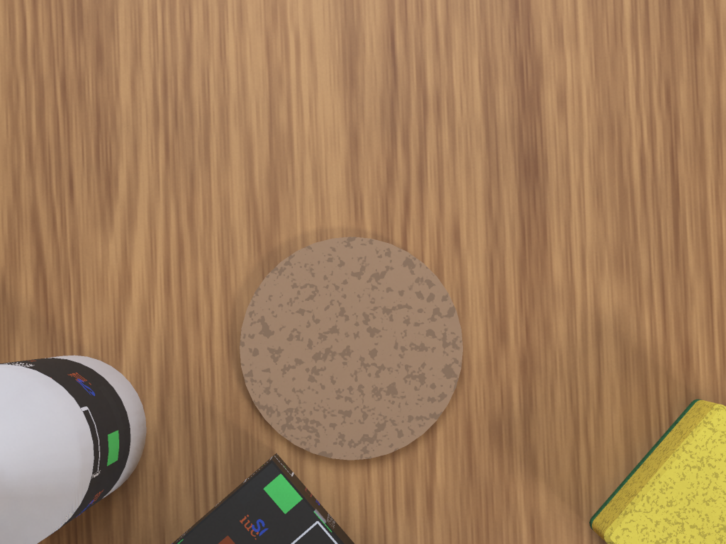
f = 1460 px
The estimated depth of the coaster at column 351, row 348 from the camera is 59 centimeters.
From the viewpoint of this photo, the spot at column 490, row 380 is 59 centimeters away.
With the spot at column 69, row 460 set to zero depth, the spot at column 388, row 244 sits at 14 centimeters.
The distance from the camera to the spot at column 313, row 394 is 59 centimeters.
